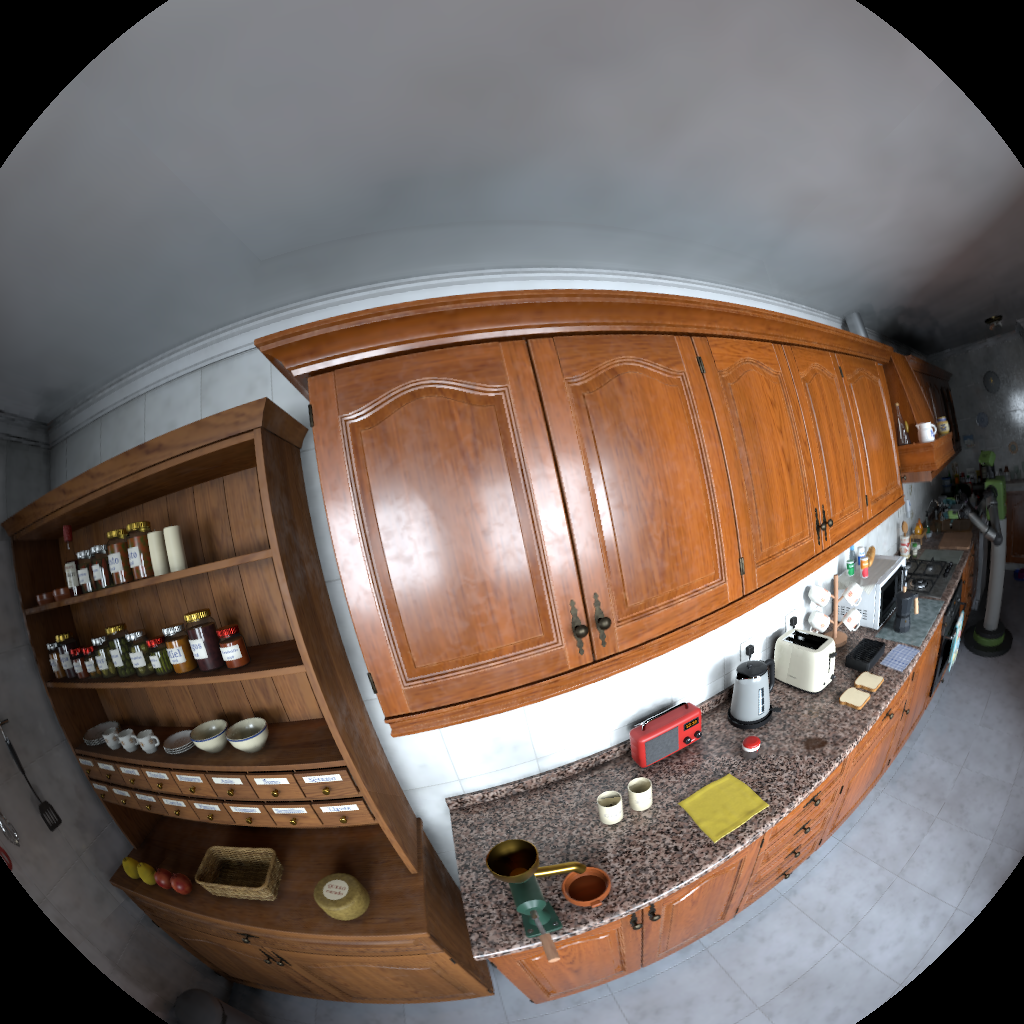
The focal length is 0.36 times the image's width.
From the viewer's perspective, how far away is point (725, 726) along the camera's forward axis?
1052 millimetres

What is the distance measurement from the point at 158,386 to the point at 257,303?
489mm

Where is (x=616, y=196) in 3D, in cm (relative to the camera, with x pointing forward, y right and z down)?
(68.8, 26.9, -81.3)

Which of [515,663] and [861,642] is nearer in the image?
[515,663]

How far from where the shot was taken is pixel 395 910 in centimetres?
53.9

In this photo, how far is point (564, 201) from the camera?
0.702 meters

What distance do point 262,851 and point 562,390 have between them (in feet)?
5.293

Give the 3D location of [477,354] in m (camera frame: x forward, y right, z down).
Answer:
(0.686, -0.068, -0.311)

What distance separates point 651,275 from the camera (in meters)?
1.109

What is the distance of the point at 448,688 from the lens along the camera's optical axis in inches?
26.02

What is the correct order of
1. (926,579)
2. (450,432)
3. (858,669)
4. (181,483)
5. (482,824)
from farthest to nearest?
(926,579) > (858,669) > (482,824) > (181,483) > (450,432)

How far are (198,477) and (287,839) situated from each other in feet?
4.124

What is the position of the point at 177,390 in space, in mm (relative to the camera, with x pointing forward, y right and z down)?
(817, -1091, -396)

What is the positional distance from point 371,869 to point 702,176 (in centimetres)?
214.6

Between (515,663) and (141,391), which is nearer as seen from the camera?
(515,663)

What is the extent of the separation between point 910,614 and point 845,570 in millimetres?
483

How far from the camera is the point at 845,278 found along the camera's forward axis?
0.991 m

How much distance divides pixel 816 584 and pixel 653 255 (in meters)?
1.629

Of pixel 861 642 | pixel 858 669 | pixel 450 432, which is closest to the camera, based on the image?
pixel 450 432

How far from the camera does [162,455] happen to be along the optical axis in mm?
586

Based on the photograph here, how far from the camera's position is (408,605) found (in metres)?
0.651

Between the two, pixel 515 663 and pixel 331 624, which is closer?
pixel 515 663

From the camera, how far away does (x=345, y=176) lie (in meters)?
0.477
